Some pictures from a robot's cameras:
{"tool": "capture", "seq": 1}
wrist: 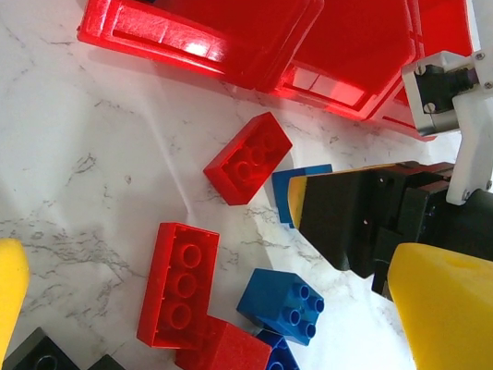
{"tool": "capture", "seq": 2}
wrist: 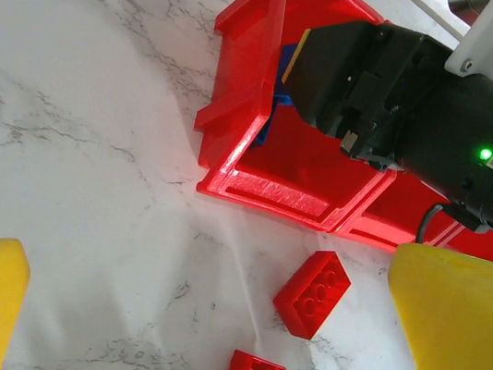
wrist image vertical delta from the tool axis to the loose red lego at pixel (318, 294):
6in down
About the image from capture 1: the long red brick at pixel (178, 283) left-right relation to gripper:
left
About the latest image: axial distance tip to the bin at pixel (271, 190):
5in
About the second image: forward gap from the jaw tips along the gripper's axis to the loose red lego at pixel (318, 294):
5in
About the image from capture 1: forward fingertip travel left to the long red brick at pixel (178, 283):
3in
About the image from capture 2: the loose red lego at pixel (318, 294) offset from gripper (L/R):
3in right
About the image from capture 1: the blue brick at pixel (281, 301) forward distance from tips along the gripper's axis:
3in
